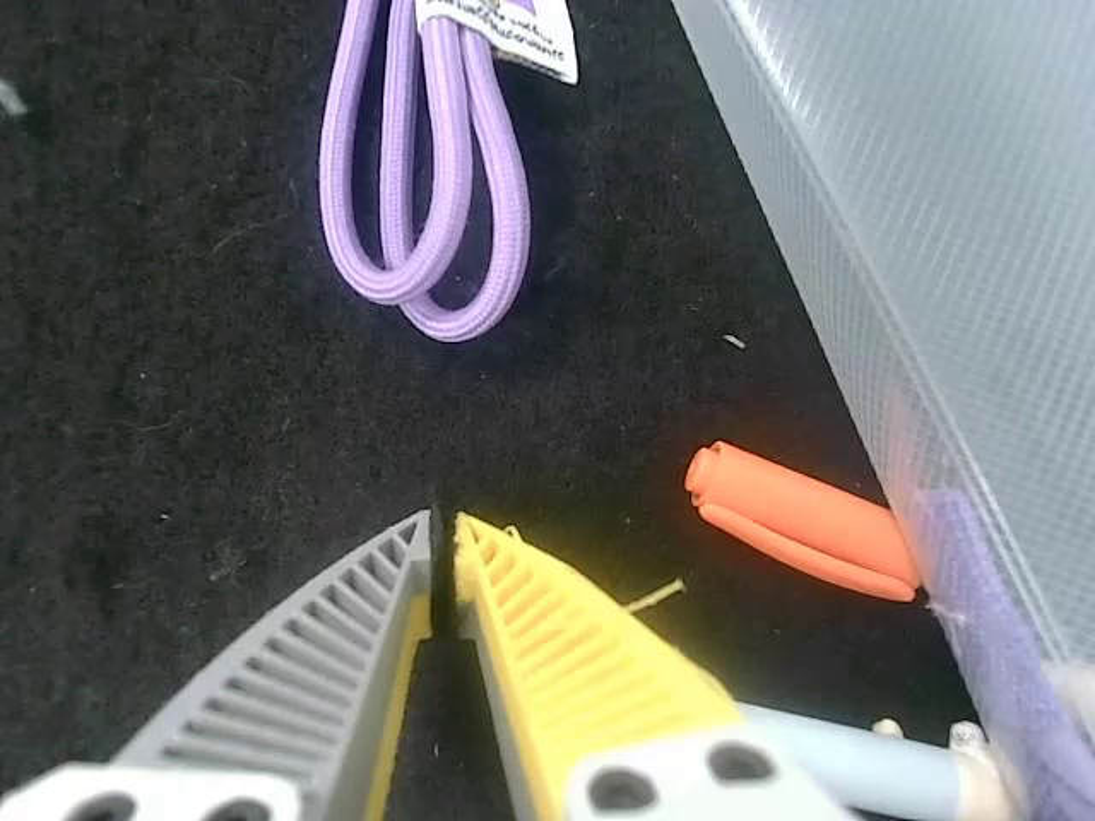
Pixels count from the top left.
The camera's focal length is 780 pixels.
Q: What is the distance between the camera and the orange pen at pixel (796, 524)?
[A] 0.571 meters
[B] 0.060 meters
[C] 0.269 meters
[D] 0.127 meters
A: D
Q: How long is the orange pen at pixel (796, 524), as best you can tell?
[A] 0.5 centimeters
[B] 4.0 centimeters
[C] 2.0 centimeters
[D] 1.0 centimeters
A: B
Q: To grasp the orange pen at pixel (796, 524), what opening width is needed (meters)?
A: 0.015 meters
